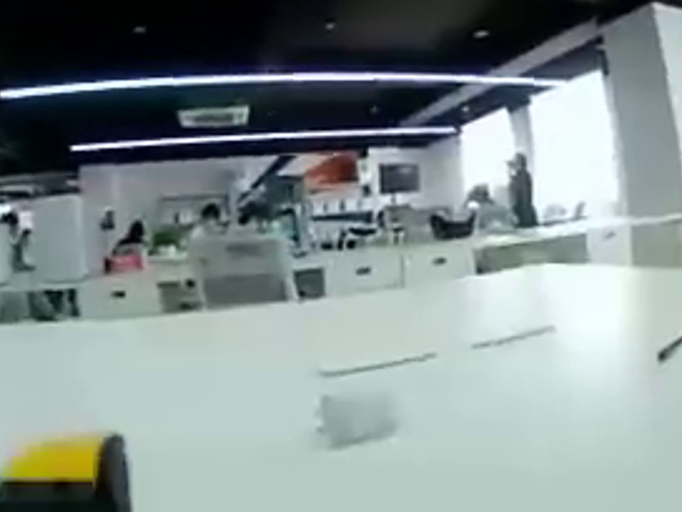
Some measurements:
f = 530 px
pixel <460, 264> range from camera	2.8 m
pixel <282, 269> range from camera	2.2 m
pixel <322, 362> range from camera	0.6 m
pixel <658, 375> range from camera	0.4 m
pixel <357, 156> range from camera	6.1 m
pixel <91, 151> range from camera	5.7 m
